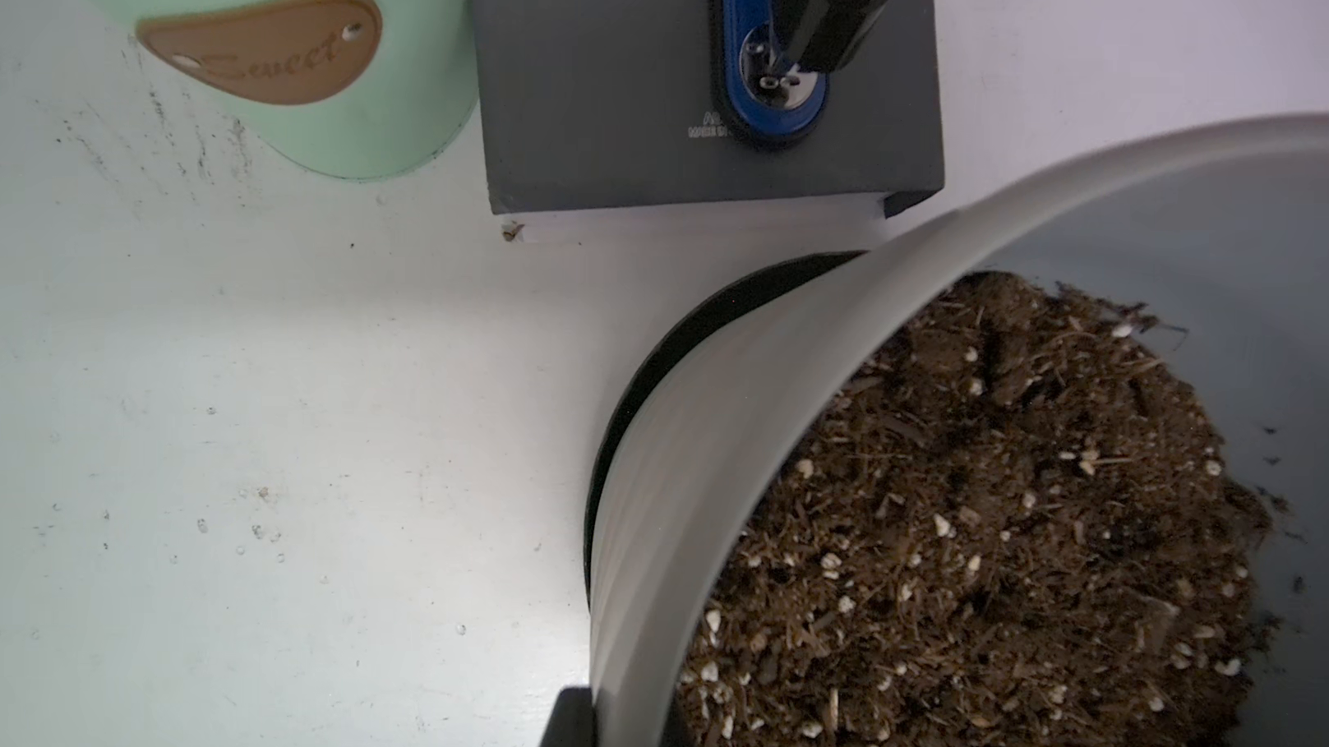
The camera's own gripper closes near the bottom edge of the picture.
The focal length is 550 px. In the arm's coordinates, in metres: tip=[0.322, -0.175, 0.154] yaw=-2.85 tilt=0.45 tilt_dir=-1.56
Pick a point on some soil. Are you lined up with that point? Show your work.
Soil: pixel (967, 680)
Where the gripper would land: (622, 713)
Offset right in the picture ≈ 0.099 m
Offset up in the picture ≈ -0.022 m, after correcting for the viewing angle (in raw pixels, the point is above the landing spot)
Picture right, in the arm's axes = (cos(yaw), sin(yaw)) = (cos(-2.85), sin(-2.85)) = (-0.958, -0.287)
Picture up, in the arm's axes = (-sin(yaw), cos(yaw)) = (0.287, -0.958)
Move = offset right · picture right + offset up · picture up = 0.099 · (-0.958, -0.287) + (-0.022) · (0.287, -0.958) = (-0.101, -0.007) m
New position = tip + move = (0.322, -0.175) + (-0.101, -0.007) = (0.221, -0.182) m
Distance to move = √((-0.101)² + (-0.007)²) = 0.101 m
Lined up (within 0.02 m)? 0.101 ≥ 0.02, so no
